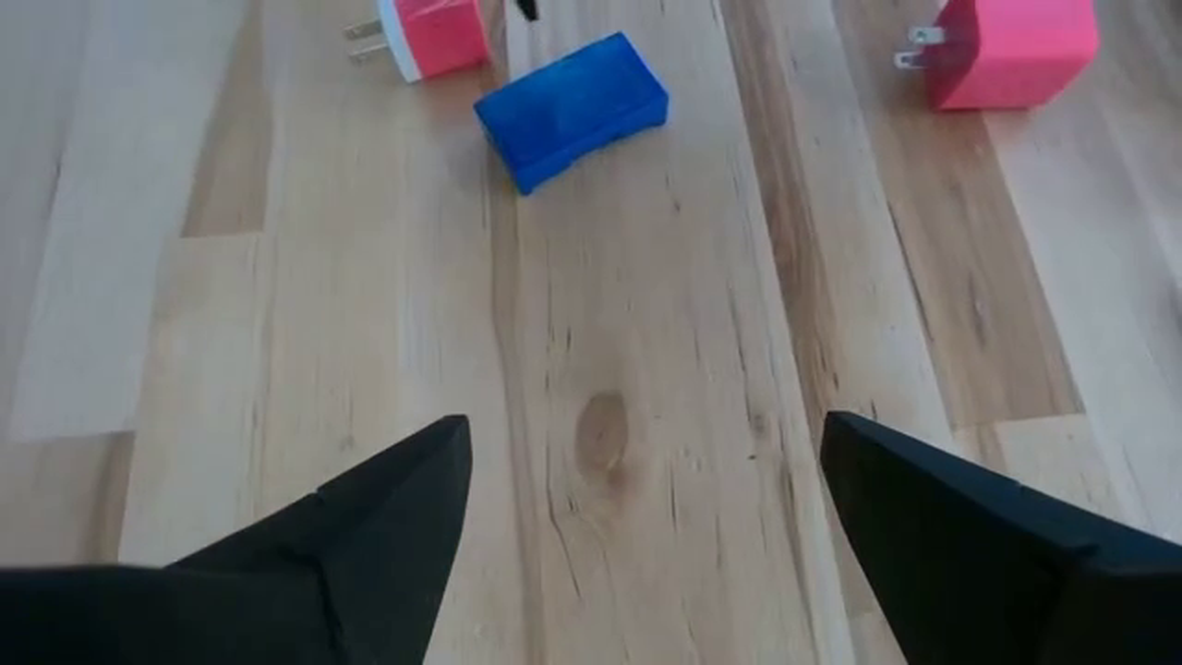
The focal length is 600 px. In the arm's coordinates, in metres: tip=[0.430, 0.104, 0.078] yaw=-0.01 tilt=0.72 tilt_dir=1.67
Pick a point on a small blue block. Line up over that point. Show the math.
Small blue block: at (593, 98)
Spot straight below the gripper: (661, 486)
Gap right in the image ≈ -0.020 m
Gap up in the image ≈ 0.132 m
Image right, in the arm's axes = (cos(yaw), sin(yaw)) = (cos(-0.01), sin(-0.01)) = (1.000, -0.010)
Image up, in the arm's axes = (-sin(yaw), cos(yaw)) = (0.010, 1.000)
Move = gap right × image right + gap up × image up = -0.020 × (1.000, -0.010) + 0.132 × (0.010, 1.000) = (-0.019, 0.132) m
Target = tip + move = (0.430, 0.104) + (-0.019, 0.132) = (0.411, 0.236) m
Distance to move = √((-0.019)² + 0.132²) = 0.133 m
Lined up before moving (within 0.02 m)? 0.133 ≥ 0.02, so no
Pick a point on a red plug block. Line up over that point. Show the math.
Red plug block: at (1007, 48)
Spot straight below the gripper: (661, 486)
Gap right in the image ≈ 0.118 m
Gap up in the image ≈ 0.136 m
Image right, in the arm's axes = (cos(yaw), sin(yaw)) = (cos(-0.01), sin(-0.01)) = (1.000, -0.010)
Image up, in the arm's axes = (-sin(yaw), cos(yaw)) = (0.010, 1.000)
Move = gap right × image right + gap up × image up = 0.118 × (1.000, -0.010) + 0.136 × (0.010, 1.000) = (0.119, 0.135) m
Target = tip + move = (0.430, 0.104) + (0.119, 0.135) = (0.549, 0.239) m
Distance to move = √(0.119² + 0.135²) = 0.180 m
Lined up before moving (within 0.02 m)? 0.180 ≥ 0.02, so no
